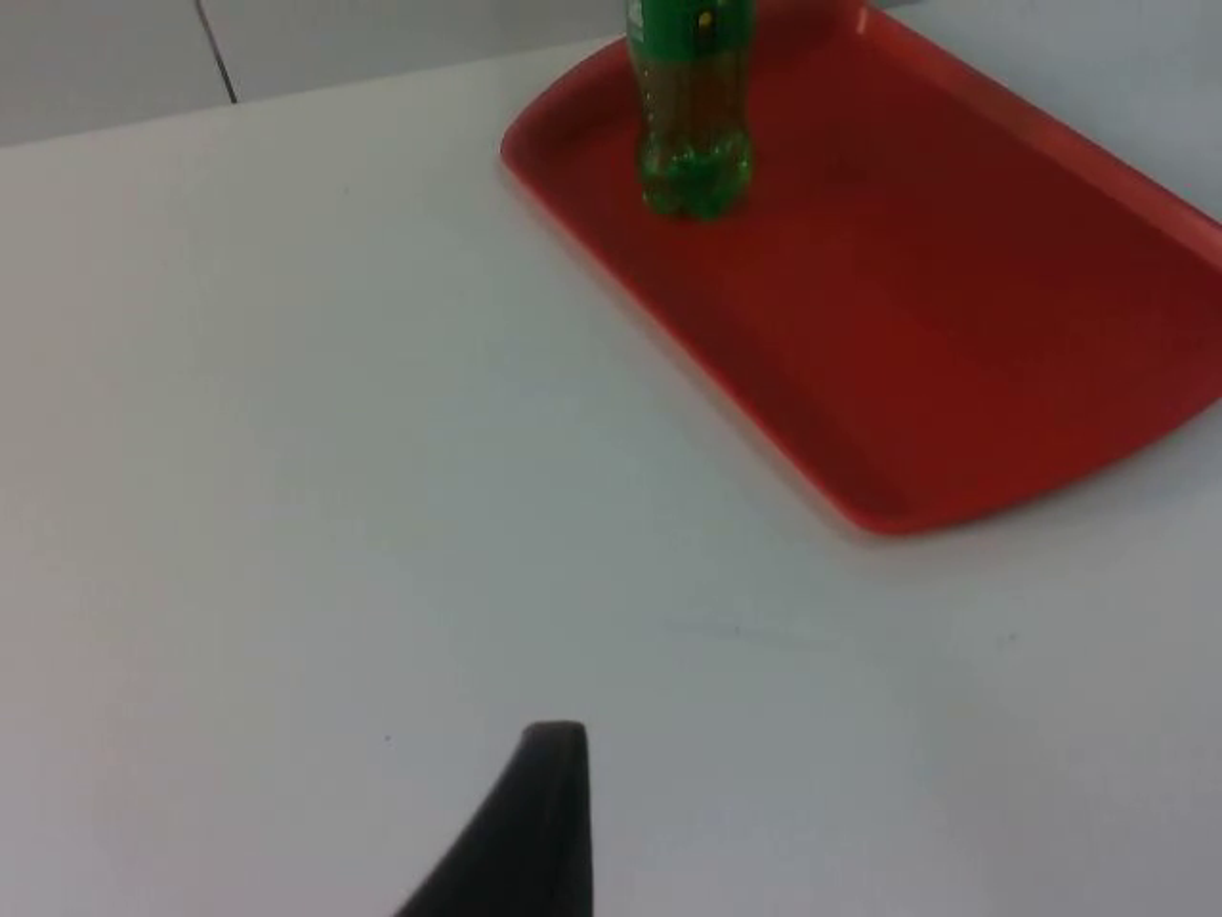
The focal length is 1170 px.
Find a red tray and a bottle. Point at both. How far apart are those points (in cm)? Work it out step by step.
Red tray: at (951, 304), depth ≈ 56.4 cm
Bottle: at (690, 46), depth ≈ 53.3 cm
Offset across the image ≈ 17.0 cm
Depth offset = 56.4 − 53.3 = 3.1 cm
Distance = √(offset across the image² + depth offset²) = √(17.0² + 3.1²) = 17.3 cm
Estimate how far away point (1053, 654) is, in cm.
44.5
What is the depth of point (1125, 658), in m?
0.44
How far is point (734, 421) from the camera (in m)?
0.53
